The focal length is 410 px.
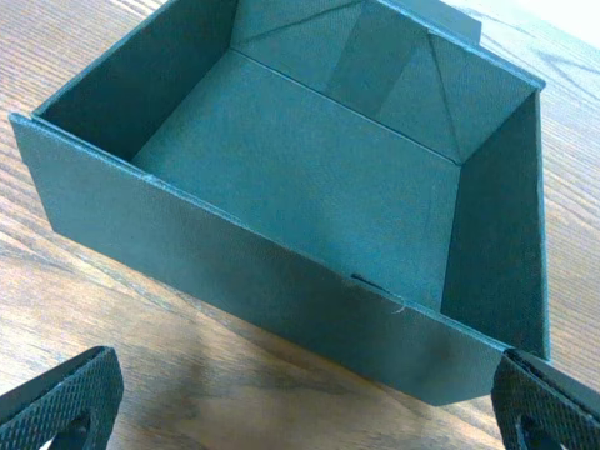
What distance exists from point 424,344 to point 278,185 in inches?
5.05

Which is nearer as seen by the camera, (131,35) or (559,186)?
(131,35)

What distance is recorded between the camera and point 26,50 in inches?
9.43

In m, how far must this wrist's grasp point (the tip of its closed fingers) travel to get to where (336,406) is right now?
0.107

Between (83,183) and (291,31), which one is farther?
(291,31)

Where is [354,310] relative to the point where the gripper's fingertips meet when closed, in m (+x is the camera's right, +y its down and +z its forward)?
(0.020, -0.003, 0.053)

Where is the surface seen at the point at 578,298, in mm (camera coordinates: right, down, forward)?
(189, 50, 270)

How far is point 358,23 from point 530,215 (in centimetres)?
15.1

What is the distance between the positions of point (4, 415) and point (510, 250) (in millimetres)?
191

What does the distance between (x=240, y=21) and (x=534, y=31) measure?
0.391 metres

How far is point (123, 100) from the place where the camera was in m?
0.178

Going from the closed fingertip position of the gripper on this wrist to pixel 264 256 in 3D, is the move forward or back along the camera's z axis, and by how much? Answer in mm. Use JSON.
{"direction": "forward", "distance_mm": 44}

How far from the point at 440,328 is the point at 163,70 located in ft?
0.577

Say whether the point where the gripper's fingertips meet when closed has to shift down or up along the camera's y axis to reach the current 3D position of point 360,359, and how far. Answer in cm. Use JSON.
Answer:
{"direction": "down", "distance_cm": 2.7}

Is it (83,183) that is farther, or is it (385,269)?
(385,269)

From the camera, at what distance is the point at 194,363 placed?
0.592ft

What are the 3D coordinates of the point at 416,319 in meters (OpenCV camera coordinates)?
(0.040, 0.032, 0.137)

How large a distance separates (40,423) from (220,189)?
6.62 inches

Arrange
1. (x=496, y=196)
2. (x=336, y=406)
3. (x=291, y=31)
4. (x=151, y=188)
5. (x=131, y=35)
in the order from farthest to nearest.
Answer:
(x=291, y=31)
(x=496, y=196)
(x=336, y=406)
(x=131, y=35)
(x=151, y=188)

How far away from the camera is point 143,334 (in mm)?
180

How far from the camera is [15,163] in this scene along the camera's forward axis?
20.2 cm

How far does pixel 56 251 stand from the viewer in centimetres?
18.7

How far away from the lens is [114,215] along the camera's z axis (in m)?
0.154

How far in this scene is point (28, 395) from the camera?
0.224 ft

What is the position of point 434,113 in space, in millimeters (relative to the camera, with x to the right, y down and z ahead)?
(91, -76, 274)

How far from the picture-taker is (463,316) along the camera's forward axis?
0.663ft

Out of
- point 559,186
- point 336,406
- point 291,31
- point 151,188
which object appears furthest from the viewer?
point 559,186
